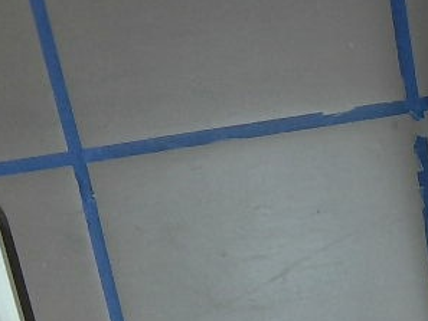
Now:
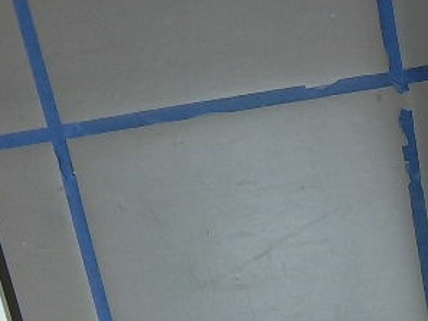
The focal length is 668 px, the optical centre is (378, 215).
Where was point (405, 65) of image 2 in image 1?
[421, 93]
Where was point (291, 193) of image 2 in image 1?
[307, 217]
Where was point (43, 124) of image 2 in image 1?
[64, 148]
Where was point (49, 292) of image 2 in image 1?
[67, 312]
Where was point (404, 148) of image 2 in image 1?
[419, 174]
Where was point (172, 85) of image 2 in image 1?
[191, 111]
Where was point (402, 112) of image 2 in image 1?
[418, 139]
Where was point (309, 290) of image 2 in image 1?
[323, 311]
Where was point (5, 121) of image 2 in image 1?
[25, 145]
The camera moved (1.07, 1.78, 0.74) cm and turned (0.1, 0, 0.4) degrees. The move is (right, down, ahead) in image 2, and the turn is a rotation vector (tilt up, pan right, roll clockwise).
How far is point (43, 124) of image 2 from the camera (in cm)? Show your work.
Match in image 1: (64, 148)
Lens distortion: small
Without the rotation = (64, 148) rotated by (-0.1, 0, -0.4) degrees = (64, 151)
Parallax in y = 151 - 124 = 27 px
Pixels from centre = 151 - 215 = -64 px
Depth = (focal length * move down - pixels from centre * move ahead) / parallax = (668 * 1.78 - (-64) * 0.74) / 27 = (1189.04 - (-47.36)) / 27 = 1236.4 / 27 = 45.8 cm
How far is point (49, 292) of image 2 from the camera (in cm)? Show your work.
Match in image 1: (67, 312)
Lens distortion: small
Without the rotation = (67, 312) rotated by (-0.1, 0, -0.4) degrees = (68, 315)
Parallax in y = 315 - 292 = 23 px
Pixels from centre = 315 - 215 = 100 px
Depth = (focal length * move down - pixels from centre * move ahead) / parallax = (668 * 1.78 - 100 * 0.74) / 23 = (1189.04 - 74) / 23 = 1115.04 / 23 = 48.5 cm
